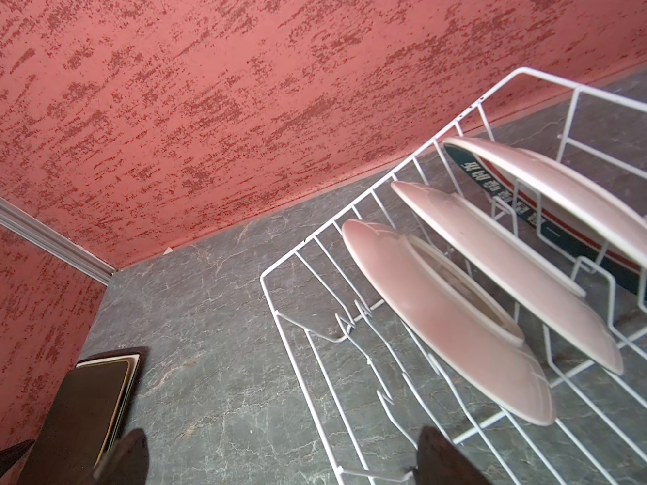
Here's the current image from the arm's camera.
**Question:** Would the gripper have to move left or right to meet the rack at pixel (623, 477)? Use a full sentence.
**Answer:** Measured against the claw, the rack lies right.

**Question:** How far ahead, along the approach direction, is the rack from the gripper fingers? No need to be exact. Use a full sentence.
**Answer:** The forward offset of the rack from the gripper's fingertips along the approach axis is 8 cm.

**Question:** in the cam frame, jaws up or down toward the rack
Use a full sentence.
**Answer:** For pointing at the rack, the required shift in the wrist image is down.

